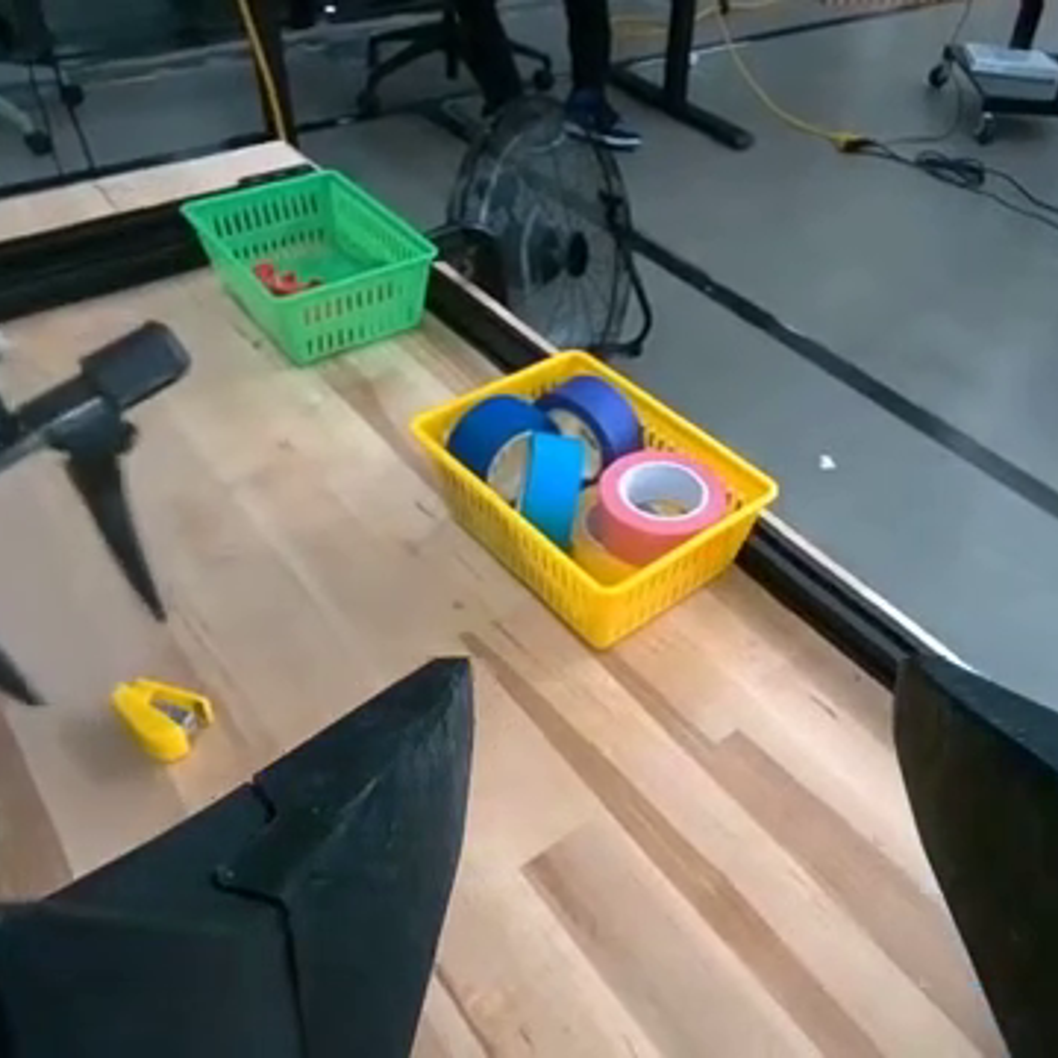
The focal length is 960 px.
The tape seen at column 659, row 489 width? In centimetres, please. Looks like 6.2 cm.
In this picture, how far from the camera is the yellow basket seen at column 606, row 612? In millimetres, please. The depth is 413 mm.
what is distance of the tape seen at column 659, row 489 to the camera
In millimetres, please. About 456 mm.
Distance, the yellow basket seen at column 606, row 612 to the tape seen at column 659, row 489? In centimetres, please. Approximately 7.5 cm.
